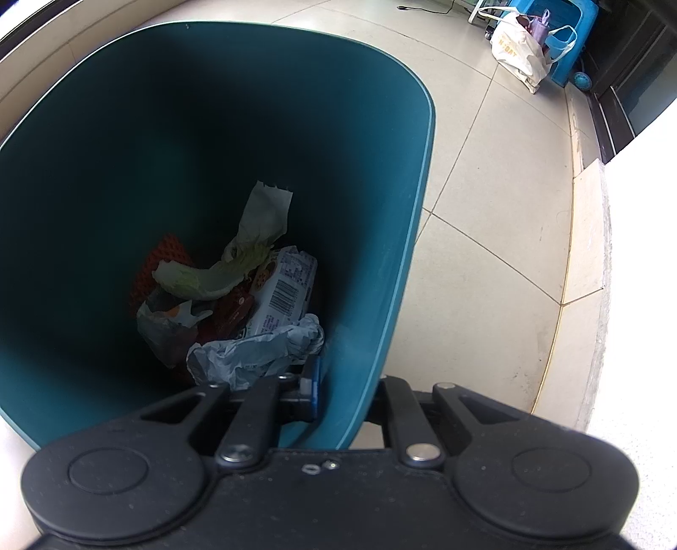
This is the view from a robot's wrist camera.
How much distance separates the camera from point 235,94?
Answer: about 6.8 in
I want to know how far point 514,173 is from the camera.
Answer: about 20.8 in
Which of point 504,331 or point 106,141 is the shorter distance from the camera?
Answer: point 106,141
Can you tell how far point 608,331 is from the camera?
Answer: about 12.6 in
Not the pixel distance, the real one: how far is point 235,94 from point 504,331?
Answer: about 16.8 in
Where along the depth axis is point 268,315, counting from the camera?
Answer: about 11.1 in
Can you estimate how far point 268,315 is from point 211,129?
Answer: about 6.6 in
